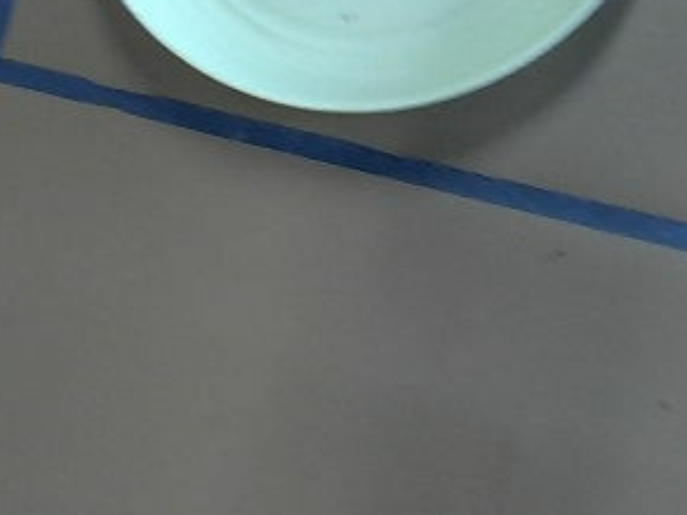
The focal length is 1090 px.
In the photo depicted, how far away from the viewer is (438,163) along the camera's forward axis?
15.96 inches

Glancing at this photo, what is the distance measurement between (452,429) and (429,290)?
52 mm

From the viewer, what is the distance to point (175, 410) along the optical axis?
1.353ft

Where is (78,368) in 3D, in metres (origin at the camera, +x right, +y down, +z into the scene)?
(-0.102, 0.043, 0.423)

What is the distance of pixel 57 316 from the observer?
1.406 ft

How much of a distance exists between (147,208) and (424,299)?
11.5cm

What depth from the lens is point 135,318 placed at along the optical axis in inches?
16.60

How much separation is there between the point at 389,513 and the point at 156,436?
0.09 meters

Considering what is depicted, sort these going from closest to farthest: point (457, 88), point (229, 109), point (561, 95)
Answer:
point (457, 88) < point (561, 95) < point (229, 109)

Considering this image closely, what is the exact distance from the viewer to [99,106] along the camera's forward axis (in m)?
0.44

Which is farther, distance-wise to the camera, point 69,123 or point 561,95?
point 69,123

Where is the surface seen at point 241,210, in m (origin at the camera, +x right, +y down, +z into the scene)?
(-0.039, -0.018, 0.419)

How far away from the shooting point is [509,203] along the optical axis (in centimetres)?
39.7

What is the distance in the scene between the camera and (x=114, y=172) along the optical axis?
0.43 m

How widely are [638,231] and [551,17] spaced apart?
81 mm

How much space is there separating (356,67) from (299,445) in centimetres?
14.1

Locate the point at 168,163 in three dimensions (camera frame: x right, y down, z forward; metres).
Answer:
(-0.068, -0.036, 0.429)

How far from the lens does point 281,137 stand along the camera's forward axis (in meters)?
0.42

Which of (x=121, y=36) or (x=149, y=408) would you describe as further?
(x=121, y=36)

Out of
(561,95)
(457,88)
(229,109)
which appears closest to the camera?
(457,88)

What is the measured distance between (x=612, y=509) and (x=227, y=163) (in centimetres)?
19.3

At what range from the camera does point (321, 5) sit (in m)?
0.42

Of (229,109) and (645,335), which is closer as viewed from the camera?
(645,335)
